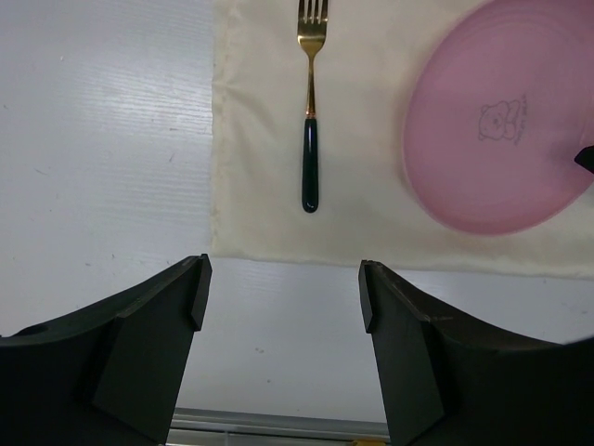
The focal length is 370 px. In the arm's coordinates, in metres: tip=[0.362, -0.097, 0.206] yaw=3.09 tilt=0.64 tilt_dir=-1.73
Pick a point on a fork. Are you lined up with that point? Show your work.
Fork: at (312, 23)
Spot straight below the gripper: (276, 194)
Error right in the image ≈ 0.031 m
Error up in the image ≈ 0.140 m
Image right, in the arm's axes = (cos(yaw), sin(yaw)) = (cos(3.09), sin(3.09)) = (-0.999, 0.052)
Image up, in the arm's axes = (-sin(yaw), cos(yaw)) = (-0.052, -0.999)
Move = error right * image right + error up * image up = 0.031 * (-0.999, 0.052) + 0.140 * (-0.052, -0.999) = (-0.038, -0.138) m
New position = tip + move = (0.362, -0.097) + (-0.038, -0.138) = (0.324, -0.235) m
Distance to move = sqrt((-0.038)^2 + (-0.138)^2) = 0.143 m
Lined up (within 0.02 m)? 0.143 >= 0.02, so no
